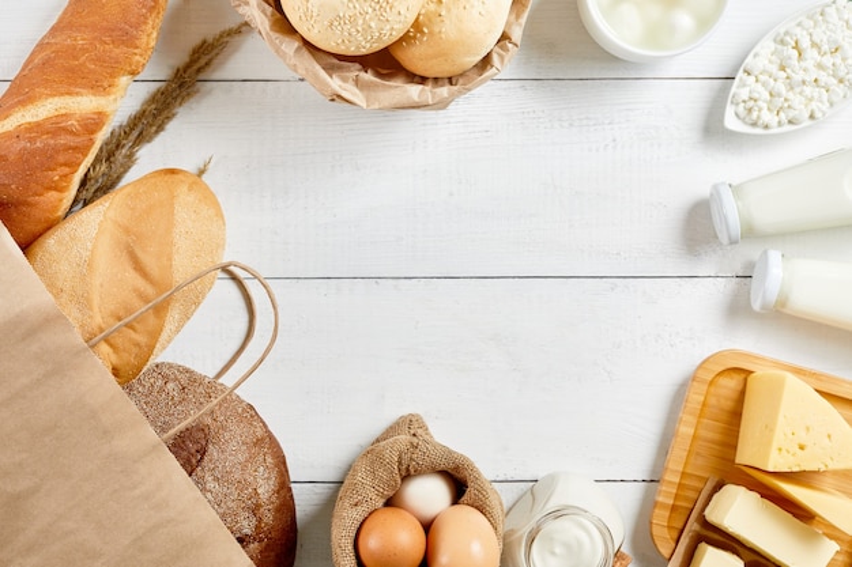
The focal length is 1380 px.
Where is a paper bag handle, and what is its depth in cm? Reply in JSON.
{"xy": [240, 350], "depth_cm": 103.6}
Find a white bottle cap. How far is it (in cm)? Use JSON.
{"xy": [724, 214], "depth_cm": 104.4}
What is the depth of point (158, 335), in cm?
101.2
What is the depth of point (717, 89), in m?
1.080
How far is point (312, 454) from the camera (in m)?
1.080
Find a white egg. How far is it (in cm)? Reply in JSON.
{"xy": [425, 495], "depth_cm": 99.4}
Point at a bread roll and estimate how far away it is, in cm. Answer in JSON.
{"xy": [134, 264], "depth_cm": 98.9}
